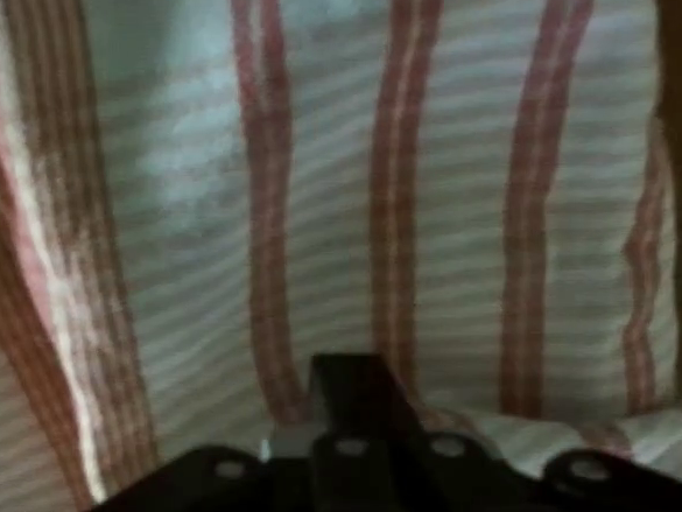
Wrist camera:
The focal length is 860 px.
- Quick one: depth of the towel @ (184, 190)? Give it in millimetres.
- About 169mm.
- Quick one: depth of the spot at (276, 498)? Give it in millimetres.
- About 121mm.
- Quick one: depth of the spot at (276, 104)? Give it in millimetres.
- About 168mm.
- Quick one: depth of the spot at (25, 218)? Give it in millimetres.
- About 167mm.
